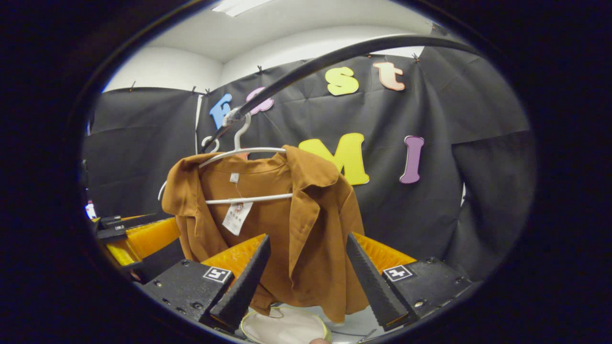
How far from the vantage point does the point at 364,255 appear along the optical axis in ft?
0.315

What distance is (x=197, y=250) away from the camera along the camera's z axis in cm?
20.7

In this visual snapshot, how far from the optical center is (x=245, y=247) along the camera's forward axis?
11.3 centimetres

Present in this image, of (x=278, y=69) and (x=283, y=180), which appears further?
(x=278, y=69)

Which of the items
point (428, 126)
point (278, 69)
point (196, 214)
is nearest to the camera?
point (196, 214)

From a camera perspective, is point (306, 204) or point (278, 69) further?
point (278, 69)

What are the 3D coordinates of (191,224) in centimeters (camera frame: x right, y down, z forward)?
(-22.1, 10.5, 21.5)

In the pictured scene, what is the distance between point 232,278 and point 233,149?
103.6cm

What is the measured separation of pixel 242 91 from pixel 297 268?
1.300 metres

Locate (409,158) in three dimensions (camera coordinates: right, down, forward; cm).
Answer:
(56.9, -10.7, 71.6)

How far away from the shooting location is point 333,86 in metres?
0.843

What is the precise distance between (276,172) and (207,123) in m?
1.189

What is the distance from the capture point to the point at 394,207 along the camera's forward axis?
0.751 m

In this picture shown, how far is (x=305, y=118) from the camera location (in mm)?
865

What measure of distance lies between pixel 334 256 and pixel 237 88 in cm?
139.2

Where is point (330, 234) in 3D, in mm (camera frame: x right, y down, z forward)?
(40, 117, 248)

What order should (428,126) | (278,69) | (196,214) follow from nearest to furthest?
(196,214)
(428,126)
(278,69)

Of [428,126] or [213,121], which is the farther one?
[213,121]

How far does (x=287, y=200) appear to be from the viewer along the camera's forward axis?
0.264 meters

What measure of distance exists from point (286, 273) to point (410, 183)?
2.601 ft

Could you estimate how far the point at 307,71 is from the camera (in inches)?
5.14

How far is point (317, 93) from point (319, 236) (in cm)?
94.9

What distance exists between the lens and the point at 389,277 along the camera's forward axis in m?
0.060
